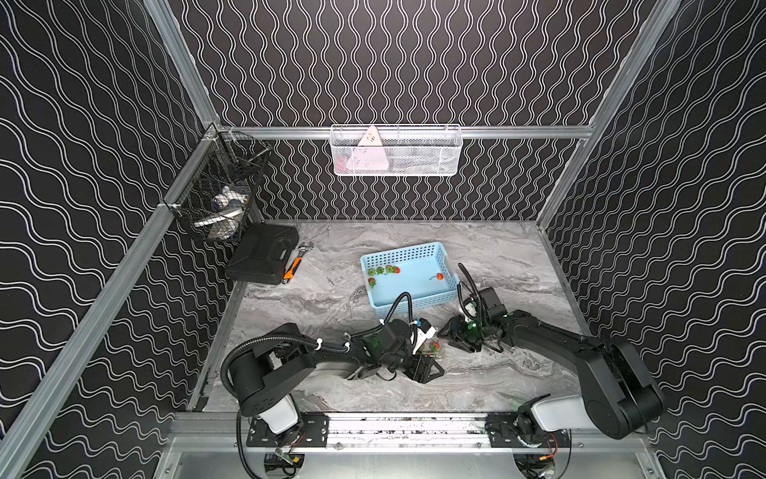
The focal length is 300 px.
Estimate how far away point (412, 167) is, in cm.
91.3
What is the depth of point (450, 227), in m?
1.210
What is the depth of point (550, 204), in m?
1.166
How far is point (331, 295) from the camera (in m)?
1.017
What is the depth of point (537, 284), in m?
1.041
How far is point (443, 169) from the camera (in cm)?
92.1
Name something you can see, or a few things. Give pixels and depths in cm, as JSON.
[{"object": "black wire corner basket", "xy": [222, 178], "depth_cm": 102.0}, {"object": "white items in corner basket", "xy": [229, 205], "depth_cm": 88.2}, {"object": "black plastic case", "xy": [262, 253], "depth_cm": 105.1}, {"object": "orange handled wrench", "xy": [304, 247], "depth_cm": 112.5}, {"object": "pink triangular object", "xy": [370, 154], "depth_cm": 87.5}]
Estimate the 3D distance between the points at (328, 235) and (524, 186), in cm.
78.0
